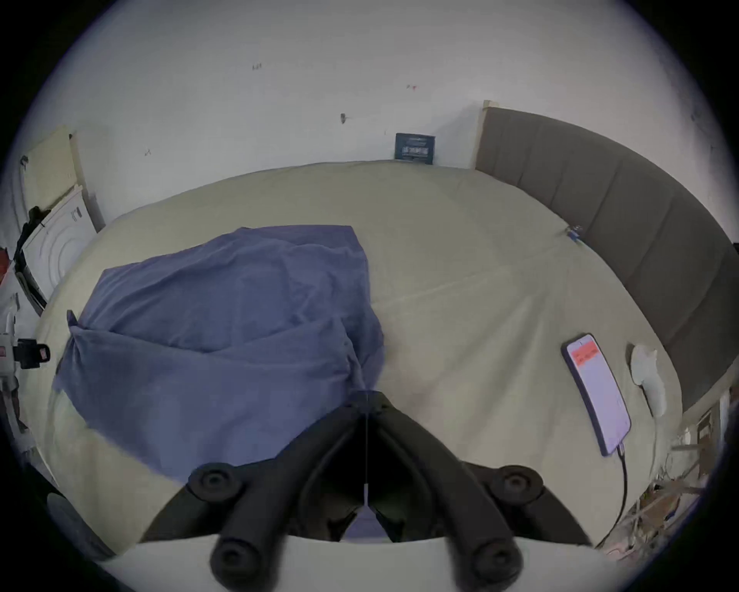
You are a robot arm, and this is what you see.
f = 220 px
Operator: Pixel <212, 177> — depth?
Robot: 74.2cm
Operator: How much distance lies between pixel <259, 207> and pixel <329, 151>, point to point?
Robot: 54.8cm
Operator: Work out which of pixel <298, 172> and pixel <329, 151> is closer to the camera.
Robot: Pixel <298, 172>
